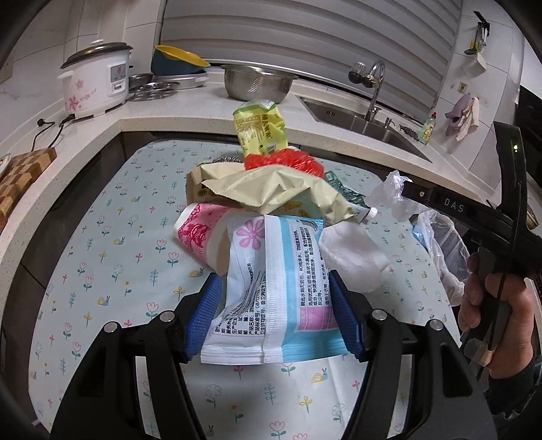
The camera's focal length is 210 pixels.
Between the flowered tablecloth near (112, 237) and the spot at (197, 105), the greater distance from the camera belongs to the spot at (197, 105).
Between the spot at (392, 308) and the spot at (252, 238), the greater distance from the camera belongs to the spot at (392, 308).
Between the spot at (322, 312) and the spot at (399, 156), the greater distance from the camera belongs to the spot at (399, 156).
